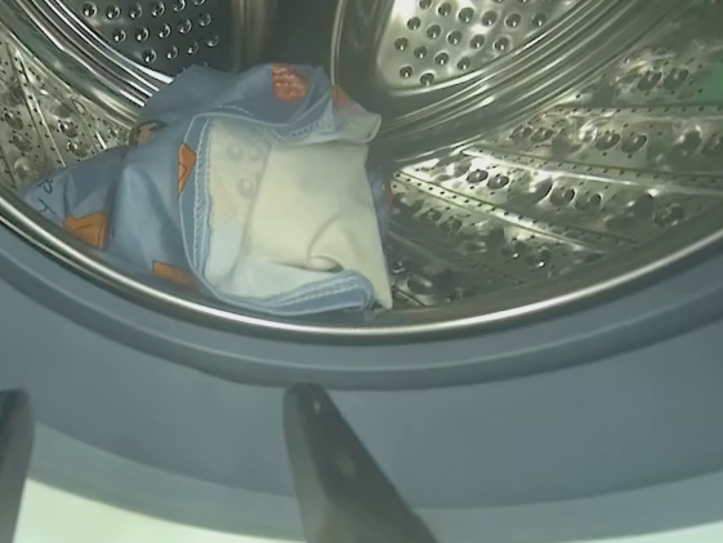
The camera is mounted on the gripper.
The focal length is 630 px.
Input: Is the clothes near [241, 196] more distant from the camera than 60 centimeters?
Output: nope
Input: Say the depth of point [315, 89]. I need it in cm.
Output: 30.3
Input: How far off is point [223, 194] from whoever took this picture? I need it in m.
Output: 0.276
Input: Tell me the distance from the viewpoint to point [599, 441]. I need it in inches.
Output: 8.2
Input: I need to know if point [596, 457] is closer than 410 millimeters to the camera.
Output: yep
